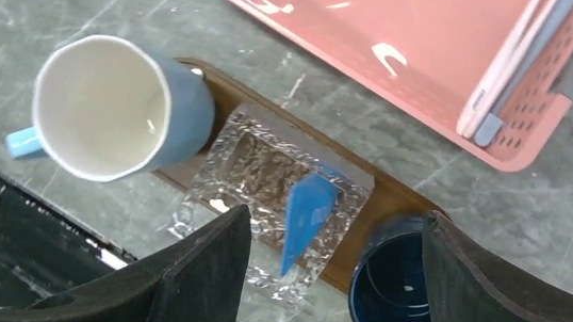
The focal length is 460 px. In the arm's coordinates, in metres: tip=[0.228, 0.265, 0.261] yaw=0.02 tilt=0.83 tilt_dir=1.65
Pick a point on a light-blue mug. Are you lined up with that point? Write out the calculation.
Light-blue mug: pixel (121, 101)
Going straight down, the gripper lands at: (359, 178)
Error right in the image ≈ -0.170 m
Error up in the image ≈ 0.052 m
Image right, in the arm's axes = (cos(yaw), sin(yaw)) = (cos(0.02), sin(0.02)) = (1.000, 0.020)
Image up, in the arm's axes = (-sin(yaw), cos(yaw)) = (-0.020, 1.000)
Move = error right × image right + error up × image up = -0.170 × (1.000, 0.020) + 0.052 × (-0.020, 1.000) = (-0.171, 0.049) m
Target = tip + move = (0.228, 0.265) + (-0.171, 0.049) = (0.057, 0.314) m
Distance to move = √((-0.171)² + 0.049²) = 0.178 m
Lined up (within 0.02 m)? 0.178 ≥ 0.02, so no
